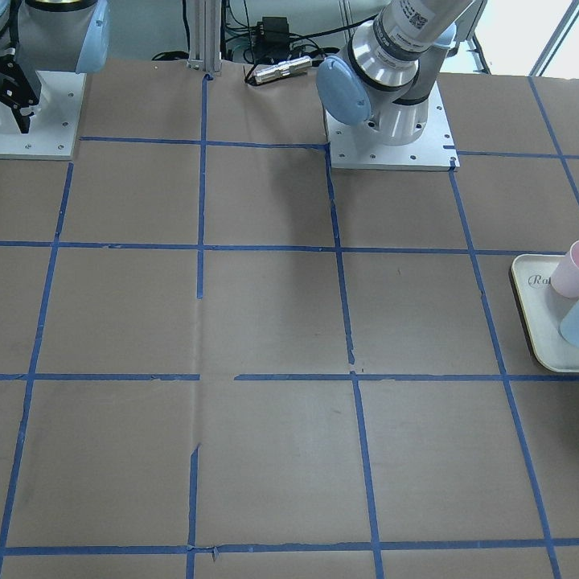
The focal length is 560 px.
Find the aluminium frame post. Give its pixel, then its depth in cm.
(204, 15), 108.5 cm
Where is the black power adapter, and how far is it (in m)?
(275, 30), 2.273 m
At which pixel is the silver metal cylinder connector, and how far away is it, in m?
(297, 66), 1.180 m
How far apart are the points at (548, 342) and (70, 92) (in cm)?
99.3
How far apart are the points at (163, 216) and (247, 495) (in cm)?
49.6
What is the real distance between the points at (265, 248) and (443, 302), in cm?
31.4
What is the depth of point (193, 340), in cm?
88.1
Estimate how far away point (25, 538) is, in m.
0.730
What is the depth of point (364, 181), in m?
1.062
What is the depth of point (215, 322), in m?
0.901
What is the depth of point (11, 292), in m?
0.910
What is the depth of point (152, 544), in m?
0.736
